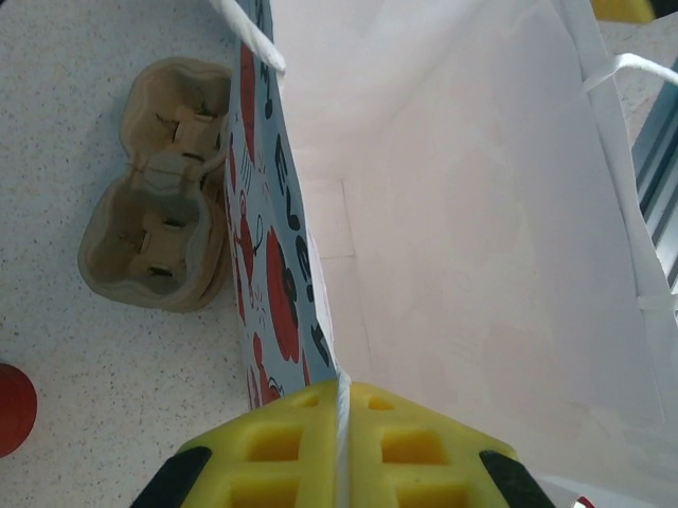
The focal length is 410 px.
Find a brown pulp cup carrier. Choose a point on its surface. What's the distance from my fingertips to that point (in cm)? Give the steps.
Where the fingertips would meet: at (344, 404), depth ≈ 9.3 cm
Brown pulp cup carrier: at (154, 248), depth ≈ 36.4 cm
Ahead = object depth - fingertip depth = 36.4 - 9.3 = 27.1 cm
Right of the fingertips ≈ -16.5 cm
Down from the fingertips ≈ -3.9 cm
Straight-line distance = √(ahead² + right² + down²) = √(27.1² + (-16.5)² + (-3.9)²) = 32.0 cm
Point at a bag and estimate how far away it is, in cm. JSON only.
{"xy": [460, 169], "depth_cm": 20.5}
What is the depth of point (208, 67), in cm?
35.5
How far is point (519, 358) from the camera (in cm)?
18.0
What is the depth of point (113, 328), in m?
0.411
